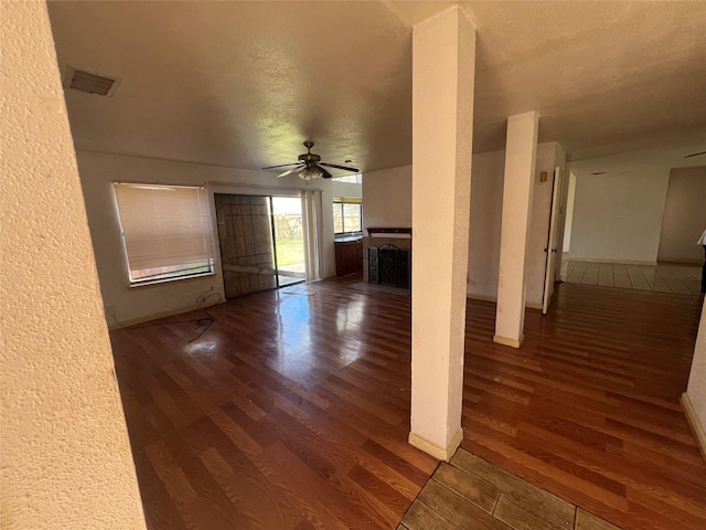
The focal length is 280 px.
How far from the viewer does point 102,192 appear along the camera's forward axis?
357 cm

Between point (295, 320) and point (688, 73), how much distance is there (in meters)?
4.23

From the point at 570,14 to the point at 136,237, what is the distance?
192 inches

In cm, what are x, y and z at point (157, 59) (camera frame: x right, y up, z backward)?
(-111, 117, -158)

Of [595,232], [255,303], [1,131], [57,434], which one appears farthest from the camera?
[595,232]

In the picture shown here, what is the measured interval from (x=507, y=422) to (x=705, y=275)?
16.5ft

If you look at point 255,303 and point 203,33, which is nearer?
point 203,33

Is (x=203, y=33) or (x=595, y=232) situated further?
(x=595, y=232)

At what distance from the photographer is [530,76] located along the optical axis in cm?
188

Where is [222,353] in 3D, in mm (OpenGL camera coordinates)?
(-1399, -951, -2980)

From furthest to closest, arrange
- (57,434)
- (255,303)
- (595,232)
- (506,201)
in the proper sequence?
(595,232) > (255,303) > (506,201) > (57,434)

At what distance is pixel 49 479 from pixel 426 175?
59.5 inches

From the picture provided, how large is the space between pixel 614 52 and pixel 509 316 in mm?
2183

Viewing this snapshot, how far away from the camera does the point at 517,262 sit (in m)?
2.75

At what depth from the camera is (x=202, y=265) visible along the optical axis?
4.66 meters

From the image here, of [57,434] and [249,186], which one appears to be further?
[249,186]

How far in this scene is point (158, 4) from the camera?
47.3 inches

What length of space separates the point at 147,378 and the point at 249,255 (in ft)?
9.65

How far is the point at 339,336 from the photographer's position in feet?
10.9

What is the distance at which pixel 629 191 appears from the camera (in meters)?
6.81

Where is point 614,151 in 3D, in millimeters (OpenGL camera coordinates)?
(4069, 1756, -4324)

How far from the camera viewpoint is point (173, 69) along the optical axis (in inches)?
66.3

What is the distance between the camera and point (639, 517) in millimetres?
1280
